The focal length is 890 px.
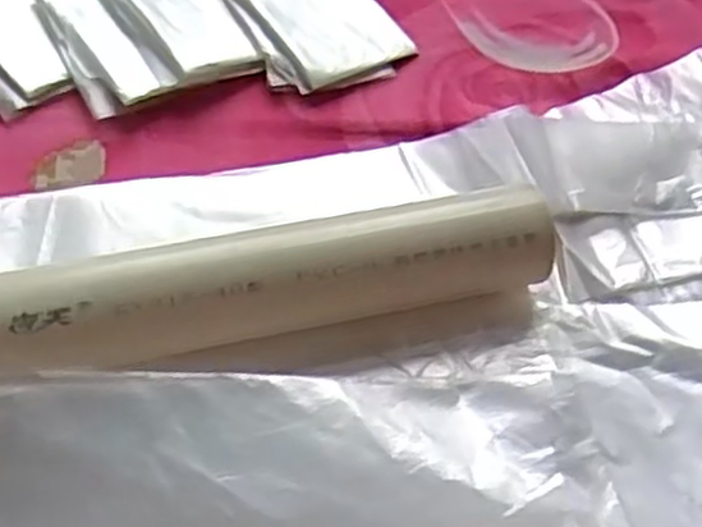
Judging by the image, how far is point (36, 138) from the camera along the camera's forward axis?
1.271ft

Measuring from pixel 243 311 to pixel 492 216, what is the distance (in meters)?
0.096

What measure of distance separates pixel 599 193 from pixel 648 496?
0.416 ft

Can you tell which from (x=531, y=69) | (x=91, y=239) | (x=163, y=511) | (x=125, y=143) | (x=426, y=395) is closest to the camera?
(x=163, y=511)

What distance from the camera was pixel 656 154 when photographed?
15.43 inches

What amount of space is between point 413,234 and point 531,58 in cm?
16.6

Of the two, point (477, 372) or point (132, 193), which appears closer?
point (477, 372)

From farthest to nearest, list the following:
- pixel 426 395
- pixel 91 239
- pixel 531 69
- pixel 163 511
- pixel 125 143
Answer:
pixel 531 69, pixel 125 143, pixel 91 239, pixel 426 395, pixel 163 511

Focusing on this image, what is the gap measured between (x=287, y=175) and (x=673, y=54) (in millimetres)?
205

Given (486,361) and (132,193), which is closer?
(486,361)

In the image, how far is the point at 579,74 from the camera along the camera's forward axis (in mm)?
430

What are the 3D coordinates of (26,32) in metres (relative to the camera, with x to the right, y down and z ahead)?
(-0.152, -0.108, 0.409)

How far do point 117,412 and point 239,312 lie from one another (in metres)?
0.052

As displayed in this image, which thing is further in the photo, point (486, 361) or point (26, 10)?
point (26, 10)

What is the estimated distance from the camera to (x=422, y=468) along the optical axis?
297 mm

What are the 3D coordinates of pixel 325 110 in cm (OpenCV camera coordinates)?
(-1.2, -7.0, 40.8)

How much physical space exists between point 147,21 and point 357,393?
0.208 m

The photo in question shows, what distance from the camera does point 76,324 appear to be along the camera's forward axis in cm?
29.4

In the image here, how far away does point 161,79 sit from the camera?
395 mm

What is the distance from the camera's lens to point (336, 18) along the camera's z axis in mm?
427

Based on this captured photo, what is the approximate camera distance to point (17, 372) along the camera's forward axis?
0.946 ft

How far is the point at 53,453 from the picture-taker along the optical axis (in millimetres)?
282

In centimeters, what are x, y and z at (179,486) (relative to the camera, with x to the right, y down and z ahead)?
(-5.5, 7.2, 28.7)
